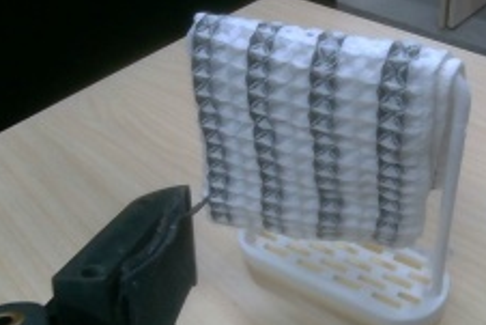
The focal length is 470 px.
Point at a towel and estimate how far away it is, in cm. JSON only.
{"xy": [327, 104], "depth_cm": 22.8}
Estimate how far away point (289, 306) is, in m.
0.342
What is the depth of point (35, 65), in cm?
107.0
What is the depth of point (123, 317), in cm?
6.9
